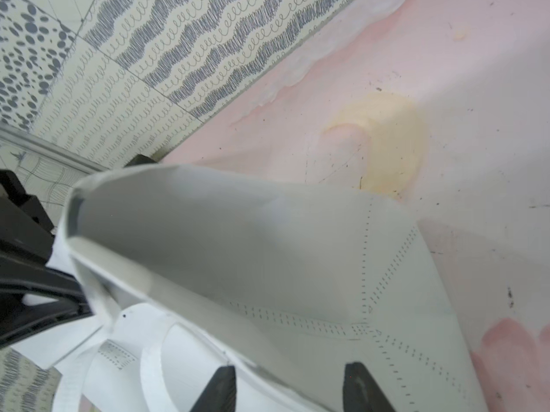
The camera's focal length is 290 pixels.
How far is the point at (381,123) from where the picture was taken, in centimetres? Looks like 32.9 cm.
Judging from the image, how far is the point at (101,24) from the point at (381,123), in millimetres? My estimate is 525 mm.
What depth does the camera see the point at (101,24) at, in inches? That's 21.3 in.
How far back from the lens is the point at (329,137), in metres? It's about 0.380 m away.
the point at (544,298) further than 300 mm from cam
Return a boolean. false
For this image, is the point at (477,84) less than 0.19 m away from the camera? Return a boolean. false
